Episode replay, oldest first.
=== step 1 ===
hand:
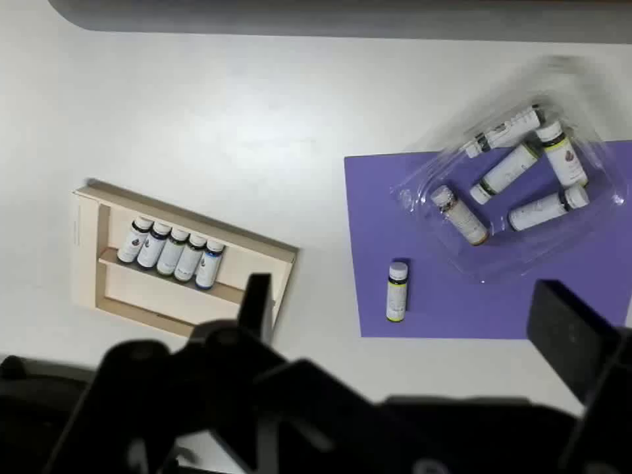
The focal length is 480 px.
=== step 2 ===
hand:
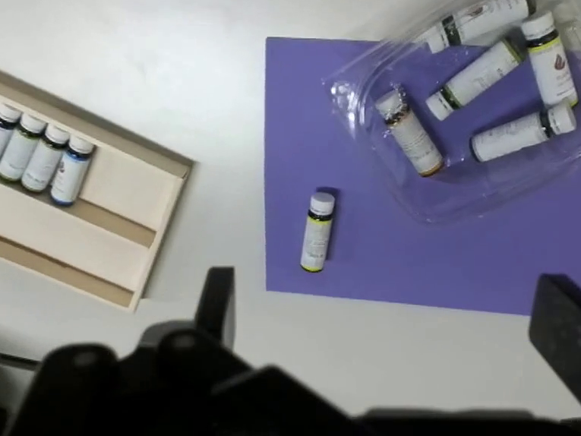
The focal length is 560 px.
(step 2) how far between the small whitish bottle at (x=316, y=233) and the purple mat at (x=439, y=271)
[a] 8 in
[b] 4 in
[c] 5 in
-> c
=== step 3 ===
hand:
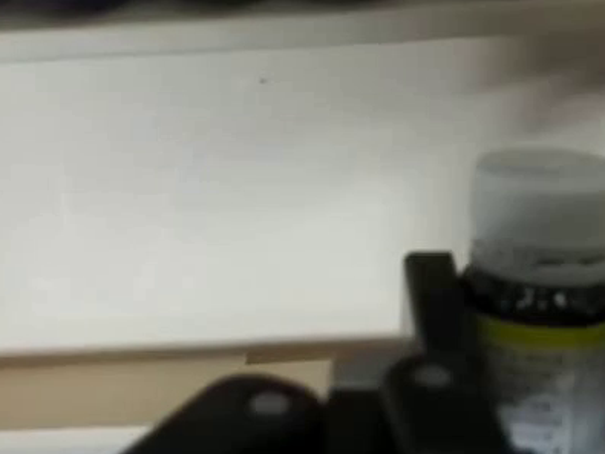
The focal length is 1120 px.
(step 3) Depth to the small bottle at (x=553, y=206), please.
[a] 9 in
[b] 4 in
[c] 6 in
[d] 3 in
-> c
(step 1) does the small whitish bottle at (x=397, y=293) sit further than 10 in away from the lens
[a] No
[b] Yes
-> b
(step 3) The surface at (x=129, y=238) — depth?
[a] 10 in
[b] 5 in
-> a
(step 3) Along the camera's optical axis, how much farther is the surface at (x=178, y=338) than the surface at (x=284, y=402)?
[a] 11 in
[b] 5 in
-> b
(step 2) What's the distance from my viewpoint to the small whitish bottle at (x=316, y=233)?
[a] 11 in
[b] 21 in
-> b
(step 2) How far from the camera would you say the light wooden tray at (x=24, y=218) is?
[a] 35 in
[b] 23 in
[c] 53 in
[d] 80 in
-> b
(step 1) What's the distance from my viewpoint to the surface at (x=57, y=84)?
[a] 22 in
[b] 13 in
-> a
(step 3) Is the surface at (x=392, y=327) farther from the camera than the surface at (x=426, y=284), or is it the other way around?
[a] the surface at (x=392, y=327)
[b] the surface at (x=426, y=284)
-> a
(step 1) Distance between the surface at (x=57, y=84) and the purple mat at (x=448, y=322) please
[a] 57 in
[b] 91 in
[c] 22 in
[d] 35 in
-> c
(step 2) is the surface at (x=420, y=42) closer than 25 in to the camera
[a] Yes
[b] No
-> a
